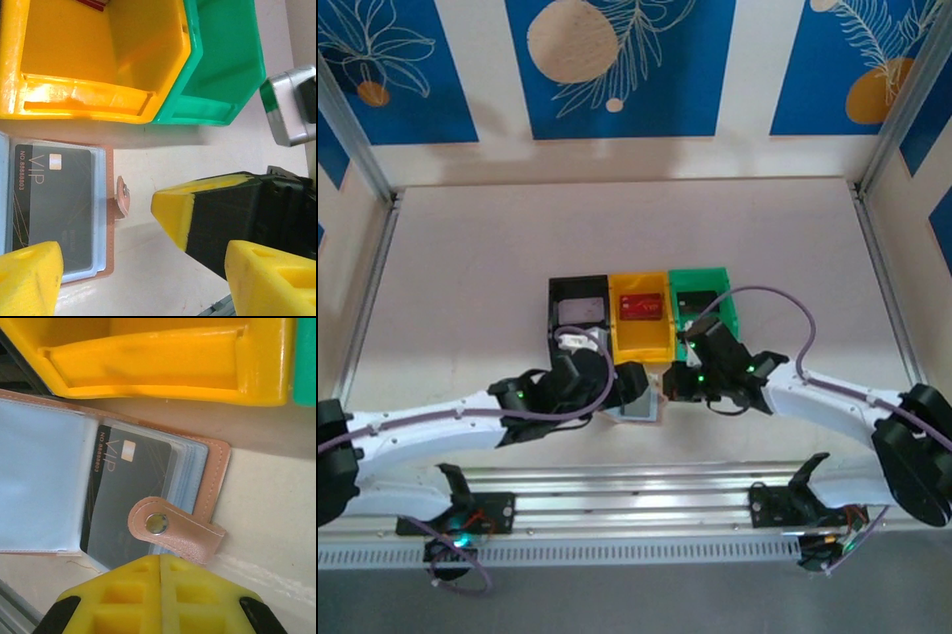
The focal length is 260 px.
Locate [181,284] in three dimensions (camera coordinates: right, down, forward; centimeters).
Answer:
(2.3, 12.8, 26.3)

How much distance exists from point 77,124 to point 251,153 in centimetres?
28.2

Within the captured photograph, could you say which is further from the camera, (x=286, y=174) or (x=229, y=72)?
(x=229, y=72)

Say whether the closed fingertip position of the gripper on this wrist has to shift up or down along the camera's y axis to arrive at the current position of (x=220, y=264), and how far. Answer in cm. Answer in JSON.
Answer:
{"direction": "down", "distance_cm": 2.6}

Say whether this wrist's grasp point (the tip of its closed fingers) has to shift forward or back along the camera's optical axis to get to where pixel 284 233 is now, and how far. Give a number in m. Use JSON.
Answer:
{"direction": "forward", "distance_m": 0.051}

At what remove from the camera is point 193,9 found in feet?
0.621

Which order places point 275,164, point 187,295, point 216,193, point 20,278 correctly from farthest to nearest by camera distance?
point 275,164
point 187,295
point 216,193
point 20,278

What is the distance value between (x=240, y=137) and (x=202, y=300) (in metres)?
0.217

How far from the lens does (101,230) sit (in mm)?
196

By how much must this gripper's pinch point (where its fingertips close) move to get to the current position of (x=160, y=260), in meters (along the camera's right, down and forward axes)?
(0.008, 0.064, 0.154)

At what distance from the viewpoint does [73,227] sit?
0.179 metres

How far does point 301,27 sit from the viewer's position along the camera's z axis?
2.040 ft

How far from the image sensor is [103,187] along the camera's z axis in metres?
0.203

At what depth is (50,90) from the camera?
145mm

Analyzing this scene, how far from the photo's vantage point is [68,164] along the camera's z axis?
0.594 feet

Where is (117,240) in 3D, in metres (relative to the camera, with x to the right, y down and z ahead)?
(-0.034, 0.070, 0.216)

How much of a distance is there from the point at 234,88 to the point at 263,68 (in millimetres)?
34

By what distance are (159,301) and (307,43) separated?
64.2 cm

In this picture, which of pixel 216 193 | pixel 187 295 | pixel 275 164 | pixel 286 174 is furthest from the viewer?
pixel 275 164

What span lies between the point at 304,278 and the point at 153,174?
0.607ft

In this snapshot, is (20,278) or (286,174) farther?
(286,174)

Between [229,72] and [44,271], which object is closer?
[44,271]

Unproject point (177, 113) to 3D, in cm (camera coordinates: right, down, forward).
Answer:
(1.7, -3.9, 23.0)

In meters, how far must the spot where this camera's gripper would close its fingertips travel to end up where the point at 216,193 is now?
0.066

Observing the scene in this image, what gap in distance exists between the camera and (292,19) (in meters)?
0.633

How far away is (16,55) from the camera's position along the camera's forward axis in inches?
4.66

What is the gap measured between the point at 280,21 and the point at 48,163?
579mm
